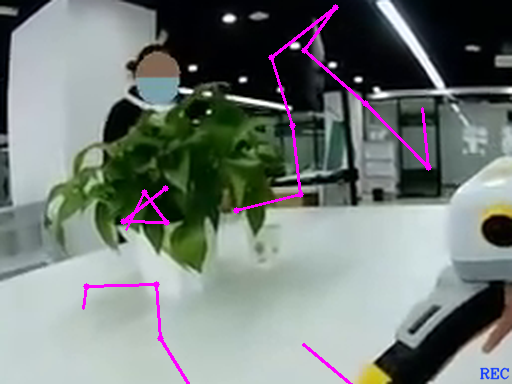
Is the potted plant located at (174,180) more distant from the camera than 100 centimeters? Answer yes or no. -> No
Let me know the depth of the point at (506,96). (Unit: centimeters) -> 476.2
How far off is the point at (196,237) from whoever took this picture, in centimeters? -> 60.3
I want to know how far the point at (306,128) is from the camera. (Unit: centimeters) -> 560.3
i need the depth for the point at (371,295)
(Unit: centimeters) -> 60.2
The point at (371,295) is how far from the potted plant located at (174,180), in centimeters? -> 33.4
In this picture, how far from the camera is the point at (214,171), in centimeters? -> 61.8
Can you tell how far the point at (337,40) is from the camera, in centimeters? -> 493.9
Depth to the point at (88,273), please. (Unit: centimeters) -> 93.9
